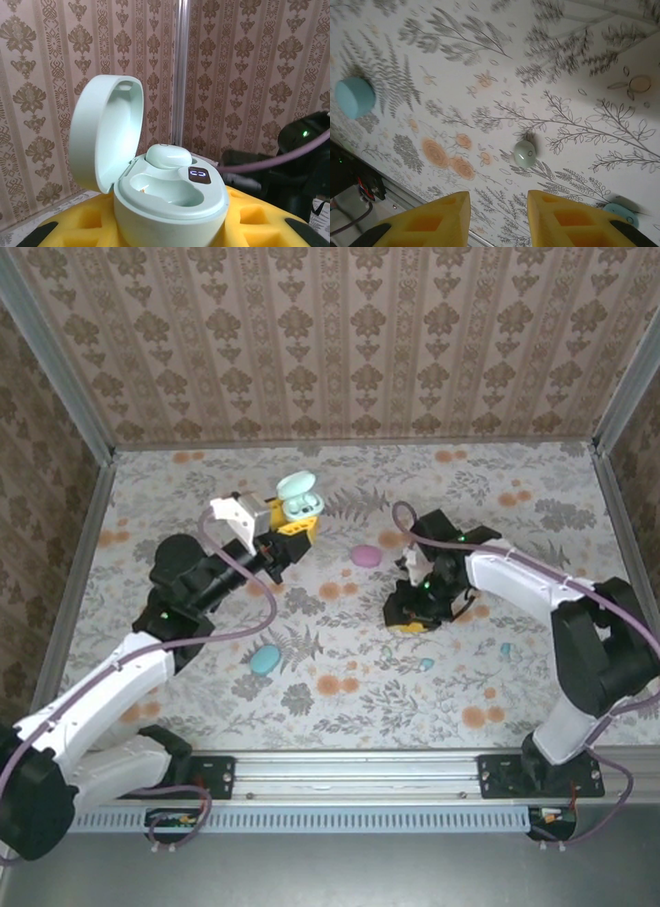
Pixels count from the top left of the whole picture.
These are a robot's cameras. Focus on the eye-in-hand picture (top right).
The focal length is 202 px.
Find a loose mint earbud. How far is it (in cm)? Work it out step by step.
Position in the image: (525, 153)
Opposite edges: (524, 140), (524, 167)
Size in the image = 167 − 140 = 27 px
Physical size ≈ 2.1 cm
Distance = focal length × physical size / size in the image = 202 × 2.1 / 27 = 15.7 cm
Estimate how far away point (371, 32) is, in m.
0.195
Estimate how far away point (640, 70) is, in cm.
9.9
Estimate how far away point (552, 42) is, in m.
0.114
